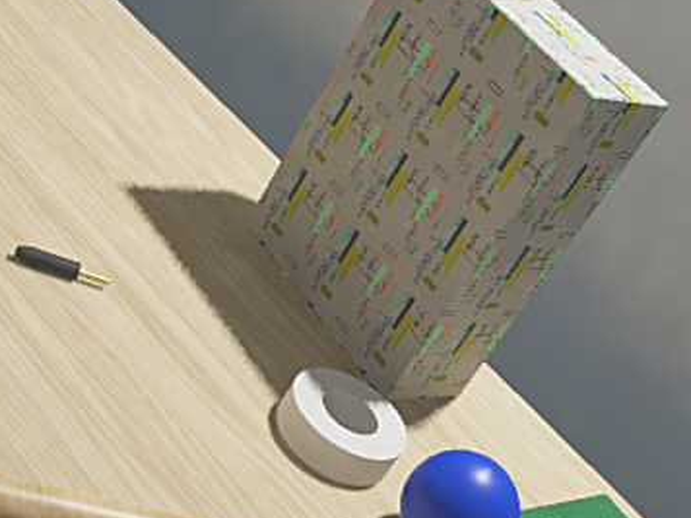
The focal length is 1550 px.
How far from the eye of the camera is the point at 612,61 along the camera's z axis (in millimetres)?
808

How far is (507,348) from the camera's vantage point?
106.4cm

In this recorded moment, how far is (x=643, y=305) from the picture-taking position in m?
1.001

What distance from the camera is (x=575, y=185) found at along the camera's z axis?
797mm

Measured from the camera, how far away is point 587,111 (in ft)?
2.479
